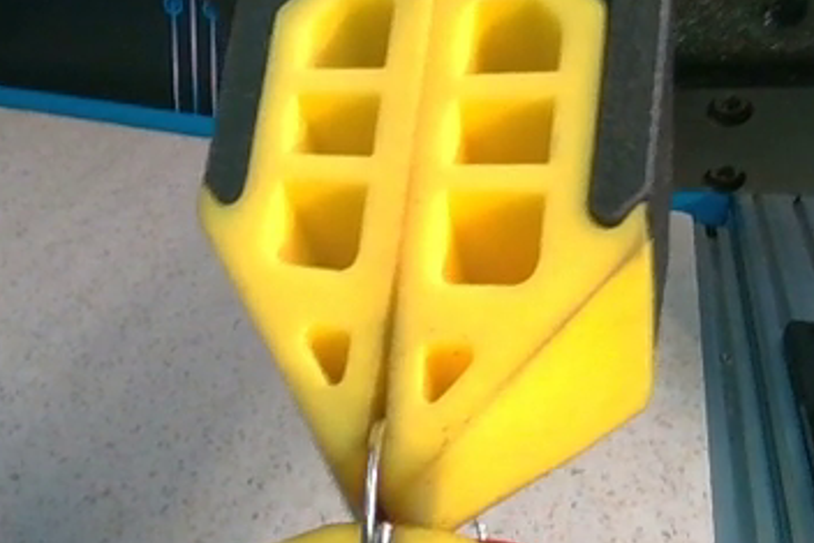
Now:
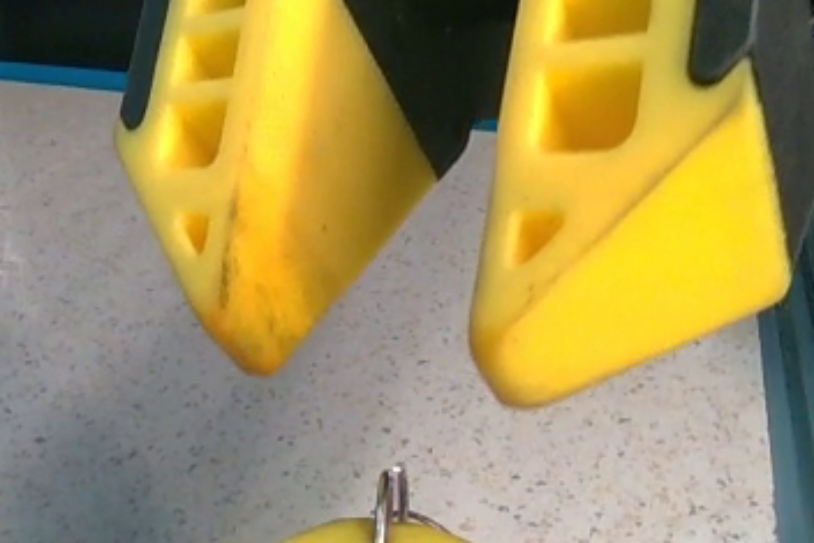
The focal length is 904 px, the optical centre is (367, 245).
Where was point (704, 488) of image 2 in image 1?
[650, 540]
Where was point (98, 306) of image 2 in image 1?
[71, 341]
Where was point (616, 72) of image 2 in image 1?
moved
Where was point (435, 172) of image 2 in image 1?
moved
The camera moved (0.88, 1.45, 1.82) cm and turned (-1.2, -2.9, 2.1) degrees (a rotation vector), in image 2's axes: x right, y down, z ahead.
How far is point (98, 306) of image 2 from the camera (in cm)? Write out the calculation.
In image 1: (71, 341)
Lens distortion: small
Without the rotation = (71, 341) rotated by (1.2, 2.9, -2.1) degrees = (125, 330)
Parallax in x = 125 - 98 = 27 px
Pixels from centre = 125 - 367 = -242 px
Depth = (focal length * move right - pixels from centre * move ahead) / parallax = (904 * 0.88 - (-242) * 1.82) / 27 = (795.52 - (-440.44)) / 27 = 1235.96 / 27 = 45.8 cm
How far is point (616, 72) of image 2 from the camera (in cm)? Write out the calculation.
In image 1: it moved, so can't triangulate
Estimated depth: about 9.1 cm
